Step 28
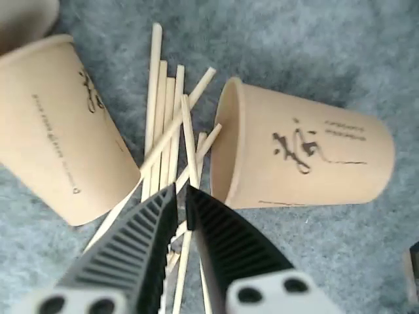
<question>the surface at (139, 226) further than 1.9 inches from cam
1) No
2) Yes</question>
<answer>2</answer>
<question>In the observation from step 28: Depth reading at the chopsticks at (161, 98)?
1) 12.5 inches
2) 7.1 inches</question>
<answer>2</answer>
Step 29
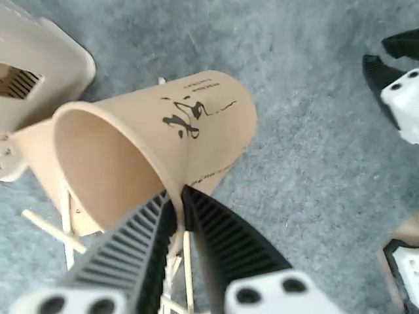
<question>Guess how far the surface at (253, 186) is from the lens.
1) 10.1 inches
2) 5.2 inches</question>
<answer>1</answer>
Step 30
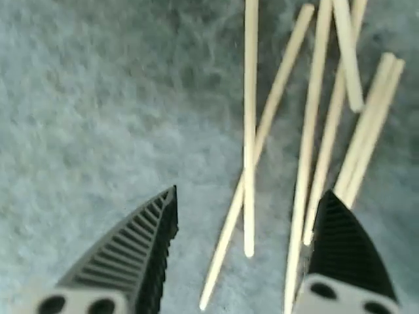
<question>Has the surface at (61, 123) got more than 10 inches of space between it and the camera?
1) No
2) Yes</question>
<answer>1</answer>
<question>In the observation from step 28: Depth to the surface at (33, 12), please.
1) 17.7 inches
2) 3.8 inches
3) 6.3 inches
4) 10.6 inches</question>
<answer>3</answer>
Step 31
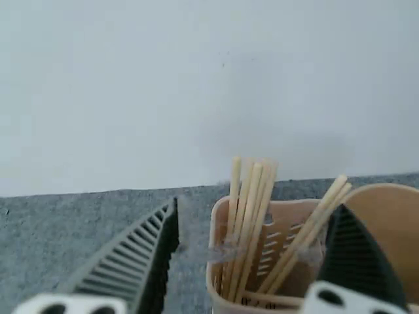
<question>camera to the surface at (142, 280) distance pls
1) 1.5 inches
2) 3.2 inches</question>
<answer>2</answer>
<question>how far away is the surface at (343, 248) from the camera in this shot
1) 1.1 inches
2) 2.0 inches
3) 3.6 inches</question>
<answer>3</answer>
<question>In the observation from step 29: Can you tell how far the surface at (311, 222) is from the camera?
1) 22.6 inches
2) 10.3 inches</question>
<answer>2</answer>
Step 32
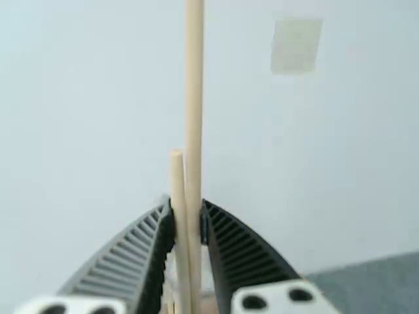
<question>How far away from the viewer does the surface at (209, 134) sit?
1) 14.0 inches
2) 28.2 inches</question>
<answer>1</answer>
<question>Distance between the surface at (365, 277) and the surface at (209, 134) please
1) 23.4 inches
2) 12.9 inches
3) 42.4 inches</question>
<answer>2</answer>
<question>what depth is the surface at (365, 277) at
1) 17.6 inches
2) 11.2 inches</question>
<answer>1</answer>
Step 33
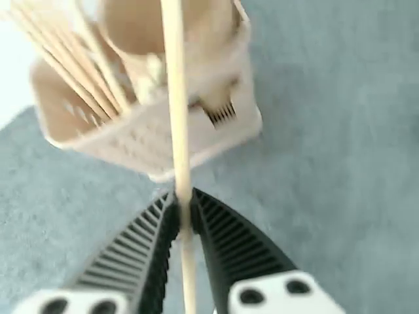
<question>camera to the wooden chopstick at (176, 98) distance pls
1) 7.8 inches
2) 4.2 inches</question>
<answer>2</answer>
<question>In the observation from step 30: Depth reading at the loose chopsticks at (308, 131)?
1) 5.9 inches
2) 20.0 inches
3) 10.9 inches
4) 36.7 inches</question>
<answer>1</answer>
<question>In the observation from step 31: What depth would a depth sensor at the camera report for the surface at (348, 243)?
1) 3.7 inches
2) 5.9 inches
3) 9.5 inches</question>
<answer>1</answer>
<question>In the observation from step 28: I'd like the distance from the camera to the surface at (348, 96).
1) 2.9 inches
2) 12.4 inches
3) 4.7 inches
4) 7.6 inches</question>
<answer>4</answer>
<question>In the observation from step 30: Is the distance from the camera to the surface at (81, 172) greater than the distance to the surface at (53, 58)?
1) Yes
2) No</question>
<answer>1</answer>
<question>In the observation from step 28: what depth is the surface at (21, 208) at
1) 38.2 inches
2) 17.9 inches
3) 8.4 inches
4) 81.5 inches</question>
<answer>3</answer>
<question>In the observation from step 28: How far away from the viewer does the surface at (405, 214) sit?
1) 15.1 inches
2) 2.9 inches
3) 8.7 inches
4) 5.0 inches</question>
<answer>3</answer>
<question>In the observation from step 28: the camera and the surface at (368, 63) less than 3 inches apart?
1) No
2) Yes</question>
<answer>1</answer>
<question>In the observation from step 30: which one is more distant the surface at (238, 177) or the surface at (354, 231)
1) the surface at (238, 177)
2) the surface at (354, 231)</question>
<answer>1</answer>
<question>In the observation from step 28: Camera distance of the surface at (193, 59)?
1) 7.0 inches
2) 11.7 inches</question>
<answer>1</answer>
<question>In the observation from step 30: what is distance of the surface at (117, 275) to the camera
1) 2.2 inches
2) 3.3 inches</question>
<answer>2</answer>
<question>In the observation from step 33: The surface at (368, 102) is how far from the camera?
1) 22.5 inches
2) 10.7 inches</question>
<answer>2</answer>
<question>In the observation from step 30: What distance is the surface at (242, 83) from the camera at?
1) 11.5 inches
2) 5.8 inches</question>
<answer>2</answer>
